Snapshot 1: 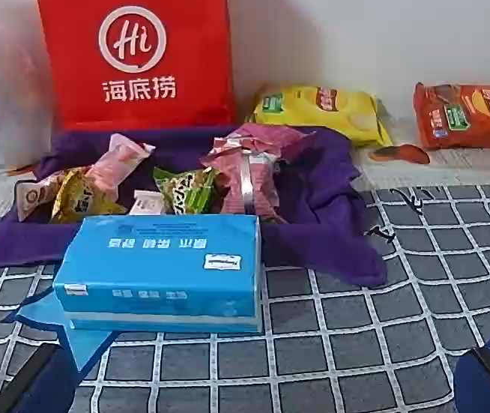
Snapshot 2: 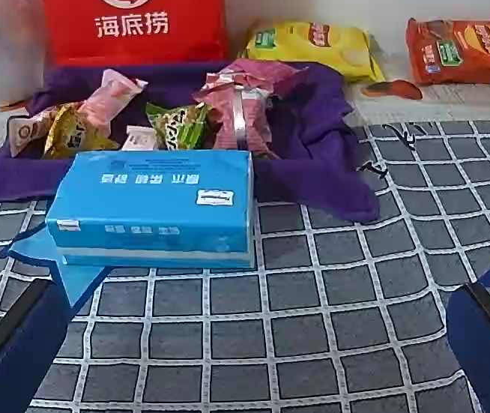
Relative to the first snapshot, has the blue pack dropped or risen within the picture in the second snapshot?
risen
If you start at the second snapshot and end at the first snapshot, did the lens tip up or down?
up
